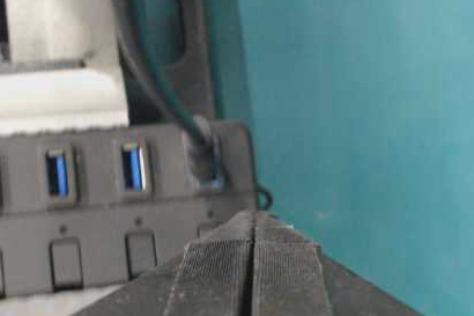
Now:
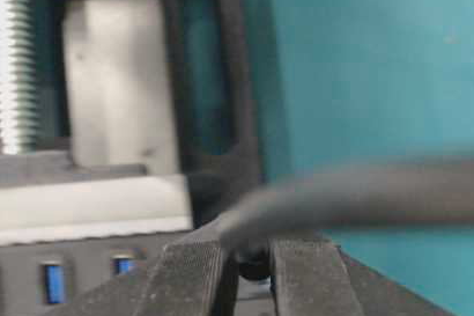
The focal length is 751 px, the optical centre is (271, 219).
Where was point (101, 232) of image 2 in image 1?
[34, 129]
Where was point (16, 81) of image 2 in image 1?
out of view
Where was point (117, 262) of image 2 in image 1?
[52, 160]
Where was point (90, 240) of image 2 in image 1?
[22, 137]
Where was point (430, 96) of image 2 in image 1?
[391, 10]
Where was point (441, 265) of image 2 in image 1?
[401, 184]
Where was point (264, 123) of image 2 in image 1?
[216, 35]
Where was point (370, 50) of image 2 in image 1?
out of view
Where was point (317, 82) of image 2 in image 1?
out of view
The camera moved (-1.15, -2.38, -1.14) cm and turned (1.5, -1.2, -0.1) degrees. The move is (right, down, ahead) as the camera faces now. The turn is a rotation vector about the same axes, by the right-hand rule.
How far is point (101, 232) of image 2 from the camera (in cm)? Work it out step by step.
In image 1: (34, 129)
Lens distortion: small
Corrected for the turn = (34, 129) rotated by (-1.5, 1.2, 0.1) degrees = (52, 149)
Disparity in y = 149 - 232 = -83 px
Pixels from centre = 149 - 219 = -70 px
Depth = (focal length · move down - pixels from centre · move ahead) / disparity = (751 · (-2.38) - (-70) · (-1.14)) / (-83) = (-1787.38 - 79.8) / (-83) = -1867.18 / (-83) = 22.5 cm
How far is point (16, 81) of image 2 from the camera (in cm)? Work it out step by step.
In image 1: out of view, so can't triangulate
Depth by eye ≈ 23.9 cm
